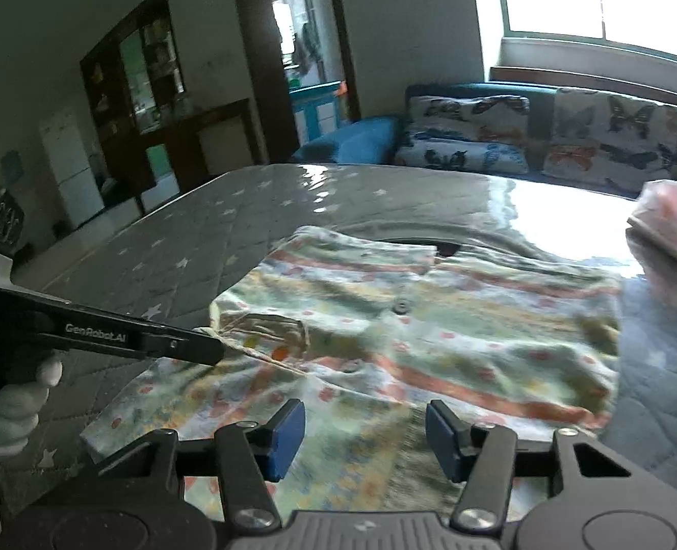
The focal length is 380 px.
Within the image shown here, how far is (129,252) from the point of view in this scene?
1.773 feet

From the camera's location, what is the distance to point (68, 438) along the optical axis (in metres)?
0.232

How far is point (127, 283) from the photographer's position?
44.5 cm

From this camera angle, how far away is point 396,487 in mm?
159

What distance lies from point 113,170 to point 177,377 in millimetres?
5031

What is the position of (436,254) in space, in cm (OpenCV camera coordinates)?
(9.4, -2.1, 35.8)

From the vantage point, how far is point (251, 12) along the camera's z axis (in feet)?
7.296

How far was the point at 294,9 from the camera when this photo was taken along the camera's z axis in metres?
3.471

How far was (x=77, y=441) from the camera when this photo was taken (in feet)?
0.748

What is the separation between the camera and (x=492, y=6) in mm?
1746

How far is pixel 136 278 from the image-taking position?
450 mm

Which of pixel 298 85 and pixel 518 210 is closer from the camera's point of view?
pixel 518 210

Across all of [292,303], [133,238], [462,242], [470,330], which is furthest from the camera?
[133,238]

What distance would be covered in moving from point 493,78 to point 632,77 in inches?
36.35

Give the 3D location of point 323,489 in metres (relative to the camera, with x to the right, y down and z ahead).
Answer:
(-0.009, 0.105, 0.165)

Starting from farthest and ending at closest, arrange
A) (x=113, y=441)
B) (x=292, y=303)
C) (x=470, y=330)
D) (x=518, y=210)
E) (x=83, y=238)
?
(x=83, y=238)
(x=518, y=210)
(x=292, y=303)
(x=470, y=330)
(x=113, y=441)

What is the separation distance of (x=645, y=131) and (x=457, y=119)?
0.895m

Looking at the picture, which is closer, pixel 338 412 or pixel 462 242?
pixel 338 412

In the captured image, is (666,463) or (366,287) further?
(366,287)

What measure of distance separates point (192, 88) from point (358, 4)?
1.679m

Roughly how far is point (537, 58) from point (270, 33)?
185.5cm

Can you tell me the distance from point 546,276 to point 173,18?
357.3 centimetres

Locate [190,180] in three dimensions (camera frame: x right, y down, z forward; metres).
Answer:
(-1.369, -0.894, 3.267)
